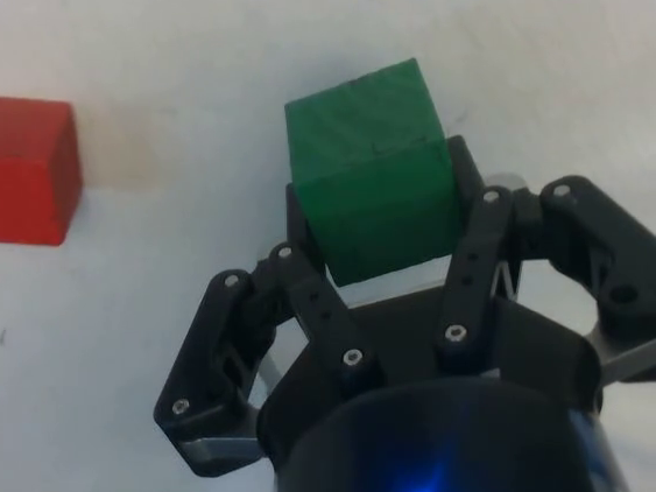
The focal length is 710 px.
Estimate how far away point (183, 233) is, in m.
0.384
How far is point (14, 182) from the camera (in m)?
0.302
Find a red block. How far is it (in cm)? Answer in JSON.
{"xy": [7, 169], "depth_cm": 29.7}
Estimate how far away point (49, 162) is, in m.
0.300
